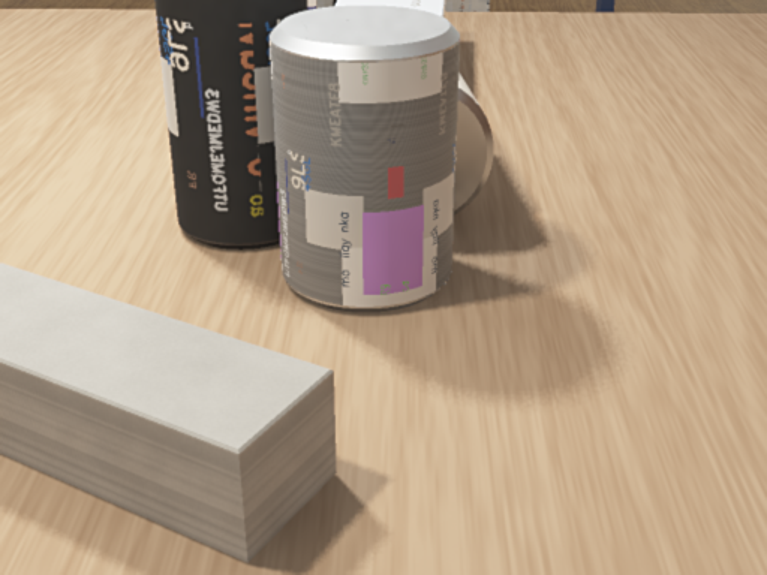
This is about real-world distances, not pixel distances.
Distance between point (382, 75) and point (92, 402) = 156 mm
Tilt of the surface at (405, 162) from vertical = 0 deg
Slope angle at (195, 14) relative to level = 90 deg
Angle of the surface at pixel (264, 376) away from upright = 90 deg
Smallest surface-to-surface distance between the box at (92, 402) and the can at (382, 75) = 86 mm
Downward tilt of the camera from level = 28 deg
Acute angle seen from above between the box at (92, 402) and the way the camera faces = 60 deg
